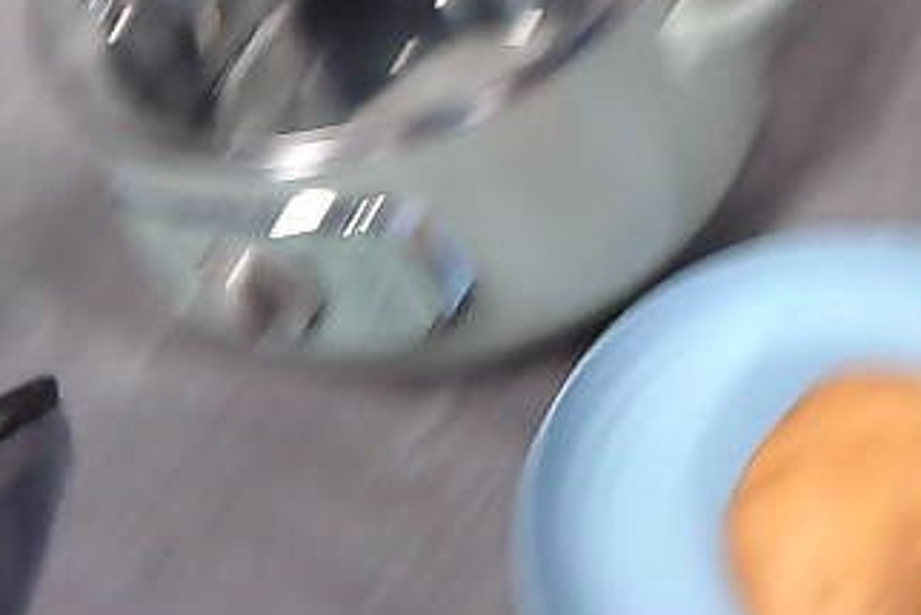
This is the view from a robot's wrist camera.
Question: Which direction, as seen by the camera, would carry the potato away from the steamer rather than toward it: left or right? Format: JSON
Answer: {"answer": "right"}

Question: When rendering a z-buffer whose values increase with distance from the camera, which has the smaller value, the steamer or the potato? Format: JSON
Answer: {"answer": "the potato"}

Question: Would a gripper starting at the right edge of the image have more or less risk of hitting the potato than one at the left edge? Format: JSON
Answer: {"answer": "more"}

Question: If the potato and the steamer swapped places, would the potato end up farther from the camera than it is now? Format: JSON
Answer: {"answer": "yes"}

